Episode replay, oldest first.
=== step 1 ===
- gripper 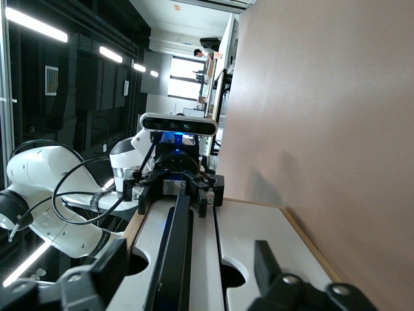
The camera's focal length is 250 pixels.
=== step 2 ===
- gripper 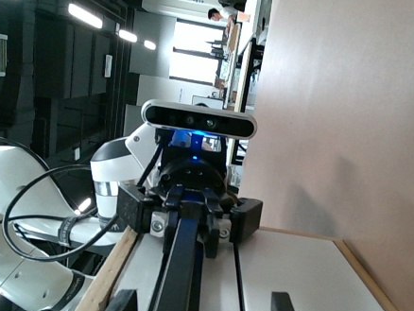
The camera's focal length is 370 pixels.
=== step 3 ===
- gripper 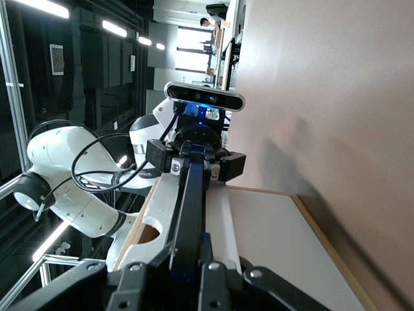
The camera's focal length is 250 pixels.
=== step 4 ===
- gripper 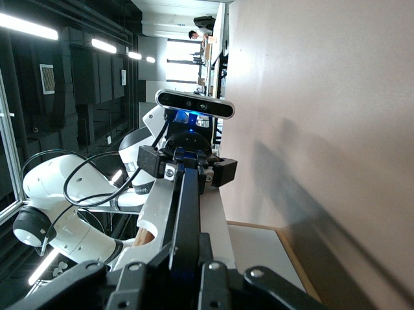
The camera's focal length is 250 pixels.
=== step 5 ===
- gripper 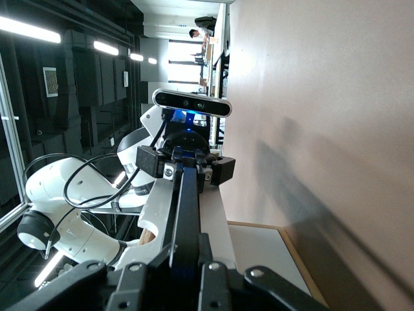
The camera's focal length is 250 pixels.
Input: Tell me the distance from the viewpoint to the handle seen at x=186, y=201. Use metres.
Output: 0.173 m
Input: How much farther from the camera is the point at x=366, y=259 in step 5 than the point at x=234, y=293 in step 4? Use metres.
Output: 0.101 m
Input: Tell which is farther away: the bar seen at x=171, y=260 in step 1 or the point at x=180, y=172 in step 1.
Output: The point at x=180, y=172 in step 1
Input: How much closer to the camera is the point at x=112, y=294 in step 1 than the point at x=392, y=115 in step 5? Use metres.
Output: 0.054 m
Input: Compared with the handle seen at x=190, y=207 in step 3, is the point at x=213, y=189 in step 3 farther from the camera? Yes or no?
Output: Yes
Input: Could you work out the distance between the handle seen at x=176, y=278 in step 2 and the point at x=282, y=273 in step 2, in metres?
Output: 0.125 m
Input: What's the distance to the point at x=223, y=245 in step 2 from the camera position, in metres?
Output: 0.302 m
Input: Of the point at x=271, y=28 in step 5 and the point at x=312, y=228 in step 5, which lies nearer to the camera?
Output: The point at x=312, y=228 in step 5
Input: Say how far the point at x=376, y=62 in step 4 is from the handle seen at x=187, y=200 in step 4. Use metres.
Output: 0.190 m
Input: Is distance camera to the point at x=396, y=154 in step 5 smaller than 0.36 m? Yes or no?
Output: Yes
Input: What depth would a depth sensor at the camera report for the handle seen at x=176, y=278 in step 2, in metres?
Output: 0.179 m
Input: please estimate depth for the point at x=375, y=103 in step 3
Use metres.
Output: 0.225 m
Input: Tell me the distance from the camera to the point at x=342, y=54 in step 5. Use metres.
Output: 0.254 m
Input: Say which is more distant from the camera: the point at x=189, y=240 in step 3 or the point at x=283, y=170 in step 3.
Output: The point at x=283, y=170 in step 3
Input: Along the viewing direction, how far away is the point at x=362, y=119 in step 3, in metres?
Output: 0.242 m
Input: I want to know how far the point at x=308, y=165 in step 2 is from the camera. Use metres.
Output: 0.537 m
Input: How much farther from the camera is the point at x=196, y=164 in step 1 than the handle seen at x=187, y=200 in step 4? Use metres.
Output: 0.172 m
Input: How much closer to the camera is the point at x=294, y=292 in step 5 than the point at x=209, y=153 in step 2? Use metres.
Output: 0.240 m
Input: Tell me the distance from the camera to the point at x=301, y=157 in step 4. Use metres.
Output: 0.343 m
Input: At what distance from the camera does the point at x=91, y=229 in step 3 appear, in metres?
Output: 0.732 m
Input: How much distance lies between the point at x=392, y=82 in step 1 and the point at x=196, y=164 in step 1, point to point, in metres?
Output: 0.231 m
